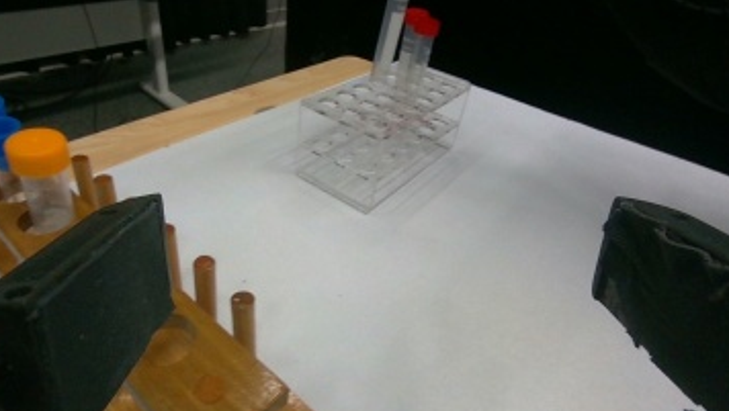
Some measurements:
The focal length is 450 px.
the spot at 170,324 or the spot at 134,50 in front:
The spot at 170,324.
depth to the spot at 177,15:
216 centimeters.
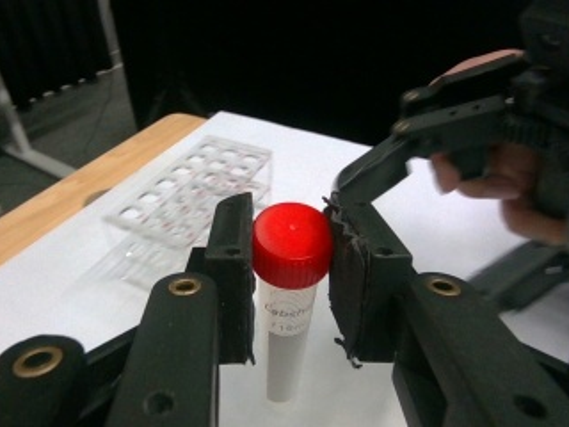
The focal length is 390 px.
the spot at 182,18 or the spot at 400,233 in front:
The spot at 400,233.
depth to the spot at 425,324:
7 centimeters.
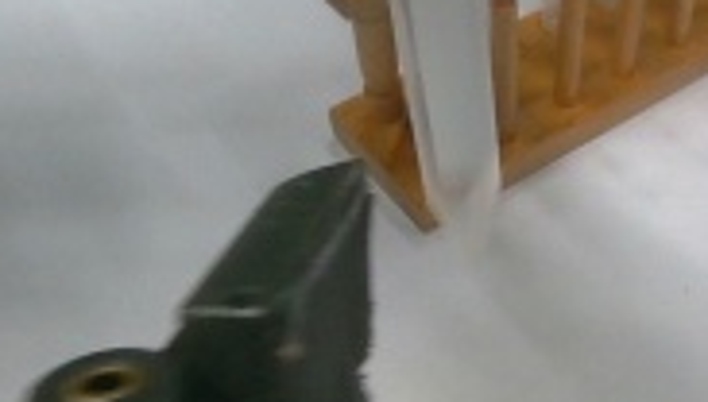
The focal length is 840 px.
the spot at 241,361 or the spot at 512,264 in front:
The spot at 241,361.
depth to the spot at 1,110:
39 centimeters.
